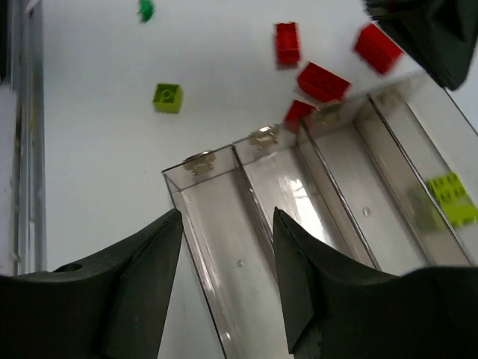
To fit around the small green studded plastic brick at x=168, y=95, the fingers should spread thirty-six millimetres.
The picture puts the small green studded plastic brick at x=168, y=95 at a depth of three hundred ninety-one millimetres.
